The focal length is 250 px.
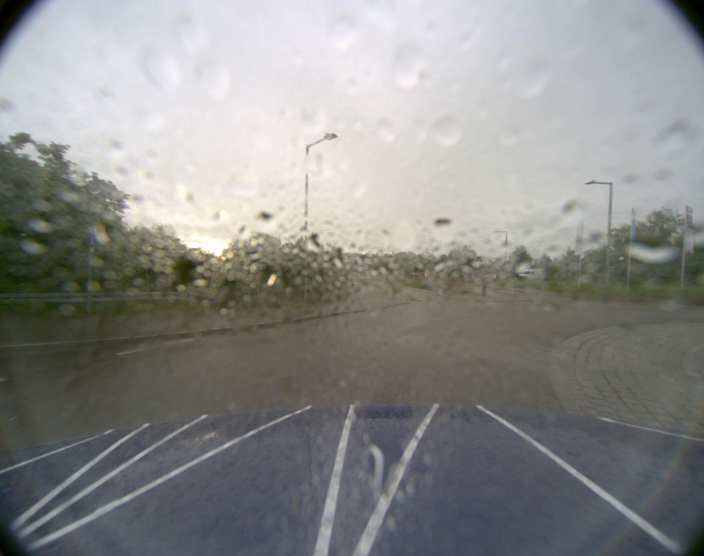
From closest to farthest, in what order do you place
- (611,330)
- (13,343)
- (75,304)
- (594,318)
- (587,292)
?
(13,343) → (611,330) → (75,304) → (594,318) → (587,292)

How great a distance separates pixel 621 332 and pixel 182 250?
2212cm

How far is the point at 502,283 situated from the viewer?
125 feet

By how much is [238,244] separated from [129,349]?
1804 centimetres

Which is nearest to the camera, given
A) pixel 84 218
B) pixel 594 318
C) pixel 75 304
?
pixel 75 304

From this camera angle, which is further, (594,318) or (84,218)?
(594,318)

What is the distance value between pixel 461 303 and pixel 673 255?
124ft

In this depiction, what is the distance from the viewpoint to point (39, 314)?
778 centimetres

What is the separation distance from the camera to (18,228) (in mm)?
8863

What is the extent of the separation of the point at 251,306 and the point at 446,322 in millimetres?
8188

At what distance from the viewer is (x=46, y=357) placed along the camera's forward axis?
17.4ft

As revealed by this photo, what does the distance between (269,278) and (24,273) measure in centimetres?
1219

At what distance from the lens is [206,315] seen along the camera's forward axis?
375 inches

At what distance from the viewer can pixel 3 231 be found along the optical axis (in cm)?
753

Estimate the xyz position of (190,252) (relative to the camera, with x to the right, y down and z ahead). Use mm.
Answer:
(-11752, -2020, 17812)

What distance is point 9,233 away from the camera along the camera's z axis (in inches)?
309

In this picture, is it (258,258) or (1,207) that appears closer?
(1,207)

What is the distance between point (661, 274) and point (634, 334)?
39462 millimetres

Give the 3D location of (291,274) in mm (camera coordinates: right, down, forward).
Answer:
(-5210, -491, 20902)

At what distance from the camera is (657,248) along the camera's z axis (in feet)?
113

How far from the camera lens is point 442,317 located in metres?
10.5

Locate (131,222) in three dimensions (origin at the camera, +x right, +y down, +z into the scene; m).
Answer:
(-15.39, -4.07, 17.16)

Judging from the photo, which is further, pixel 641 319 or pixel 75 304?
pixel 641 319
